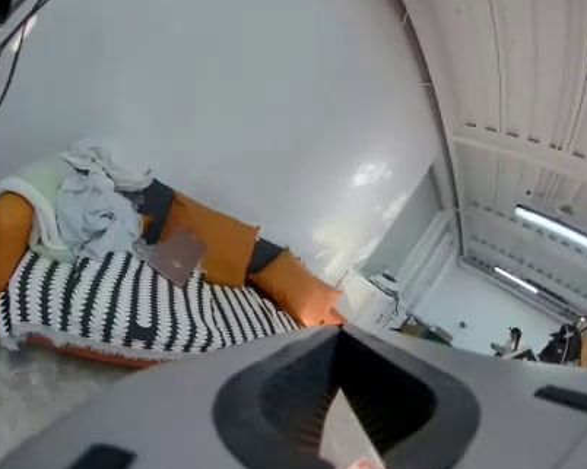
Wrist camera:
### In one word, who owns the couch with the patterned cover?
Unknown

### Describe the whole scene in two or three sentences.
A tilted, wide-angle view shows a couch with a black and white patterned cover, orange and dark cushions, and a pile of light-coloured cloth at one end. Behind it is a plain pale wall, and to the right the room opens up under a white ribbed ceiling with long lights. A grey piece with a dark-rimmed opening, probably part of the gripper, fills the bottom of the view.

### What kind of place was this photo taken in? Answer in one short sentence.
It was taken indoors, in a large room with pale walls and a high ceiling.

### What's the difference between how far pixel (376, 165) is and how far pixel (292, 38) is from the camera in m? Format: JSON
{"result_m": 0.75}

